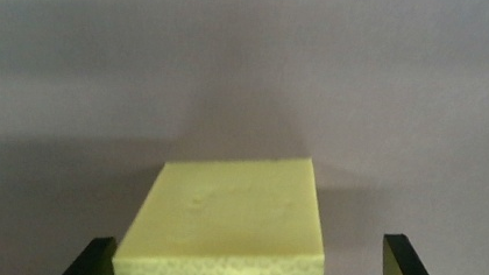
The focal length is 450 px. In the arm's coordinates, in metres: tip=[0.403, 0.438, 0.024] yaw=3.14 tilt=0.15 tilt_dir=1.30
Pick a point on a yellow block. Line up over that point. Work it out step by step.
Yellow block: pixel (226, 254)
Where the gripper would land: (251, 244)
Offset right in the picture: about -0.002 m
Offset up in the picture: about 0.023 m, ignoring height (the point only appears below the landing spot because of the viewpoint)
Picture right, in the arm's axes = (cos(yaw), sin(yaw)) = (cos(3.14), sin(3.14)) = (-1.000, 0.002)
Picture up, in the arm's axes = (-sin(yaw), cos(yaw)) = (-0.002, -1.000)
Move = offset right * picture right + offset up * picture up = -0.002 * (-1.000, 0.002) + 0.023 * (-0.002, -1.000) = (0.002, -0.023) m
Goal = tip + move = (0.403, 0.438) + (0.002, -0.023) = (0.405, 0.415) m
Length of the move = sqrt(0.002^2 + (-0.023)^2) = 0.023 m
Lined up before the move (within 0.02 m)? 0.023 >= 0.02, so no
